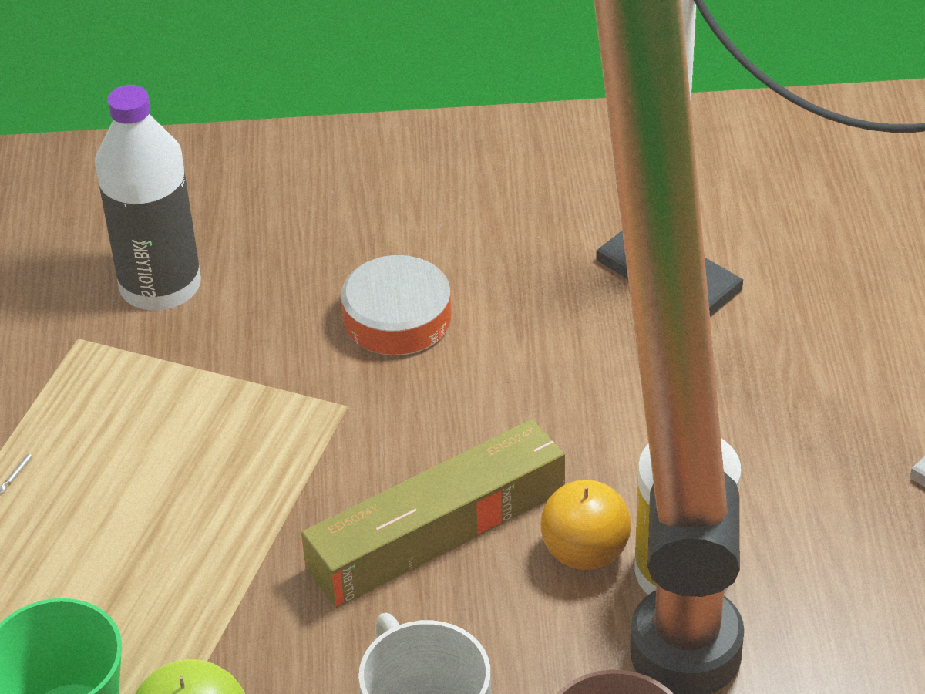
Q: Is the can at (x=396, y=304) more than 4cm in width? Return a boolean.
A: true
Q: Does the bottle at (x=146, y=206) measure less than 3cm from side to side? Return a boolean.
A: false
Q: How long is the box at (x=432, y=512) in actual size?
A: 20cm
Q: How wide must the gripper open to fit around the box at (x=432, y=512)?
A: 6cm
